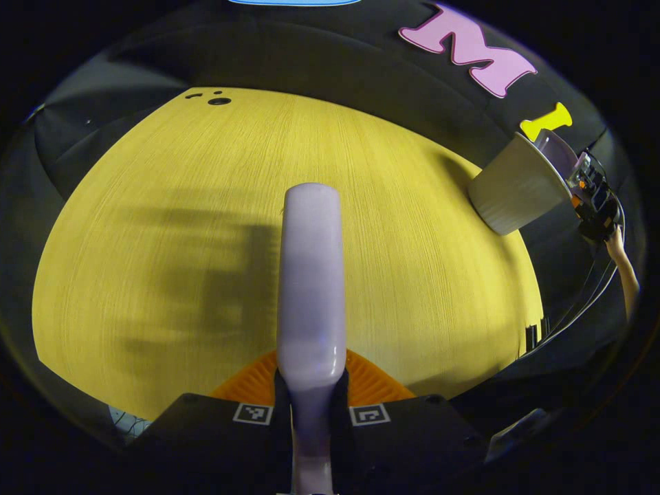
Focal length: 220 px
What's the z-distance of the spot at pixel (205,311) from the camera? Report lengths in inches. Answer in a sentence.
Seen from the camera, the spot at pixel (205,311) lies at a depth of 6.3 inches.
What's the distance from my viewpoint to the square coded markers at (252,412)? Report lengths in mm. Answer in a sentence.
From the viewpoint of this photo, the square coded markers at (252,412) is 58 millimetres away.
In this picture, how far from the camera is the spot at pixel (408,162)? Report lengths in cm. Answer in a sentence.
From where the picture was taken, the spot at pixel (408,162) is about 41.2 centimetres away.
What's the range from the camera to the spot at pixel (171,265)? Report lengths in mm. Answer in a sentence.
In camera coordinates, the spot at pixel (171,265) has a depth of 164 millimetres.
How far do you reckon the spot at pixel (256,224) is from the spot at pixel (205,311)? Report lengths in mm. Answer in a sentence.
A string stretched from the spot at pixel (256,224) to the spot at pixel (205,311) would measure 111 millimetres.
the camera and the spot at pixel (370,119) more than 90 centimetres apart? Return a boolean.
false
